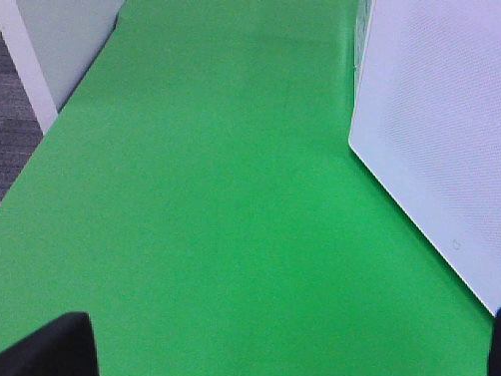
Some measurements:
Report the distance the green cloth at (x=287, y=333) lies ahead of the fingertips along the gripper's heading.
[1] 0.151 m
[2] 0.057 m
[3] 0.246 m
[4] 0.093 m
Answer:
[3]
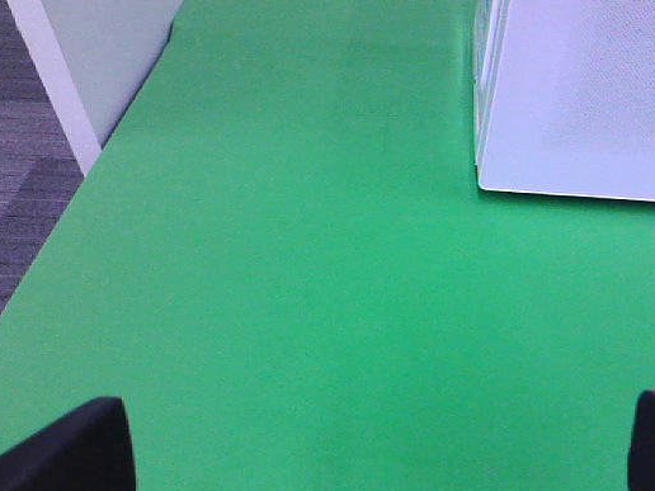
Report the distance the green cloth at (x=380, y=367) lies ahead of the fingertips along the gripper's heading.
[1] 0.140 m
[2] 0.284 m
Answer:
[2]
